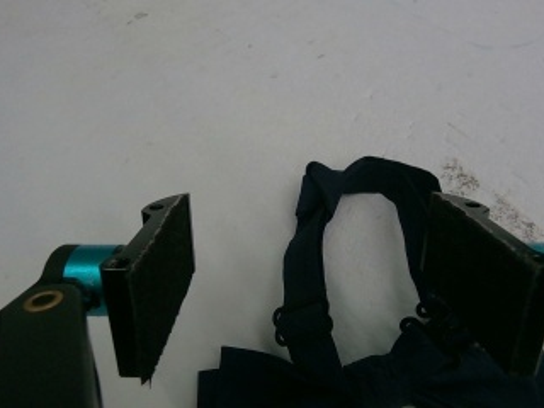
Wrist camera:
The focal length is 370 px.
Input: Find how much deeper the spot at (334, 182) is than the dark strap located at (305, 262) in this image. Tell me briefly.
Output: Close to 0.022 m.
Input: Find how much deeper the spot at (313, 21) is than the spot at (203, 240) in this image. Tell me briefly.
Output: Close to 0.076 m.
Input: Guess how far the spot at (148, 56) is from the lens. Tell me briefly.
Output: 0.230 m.
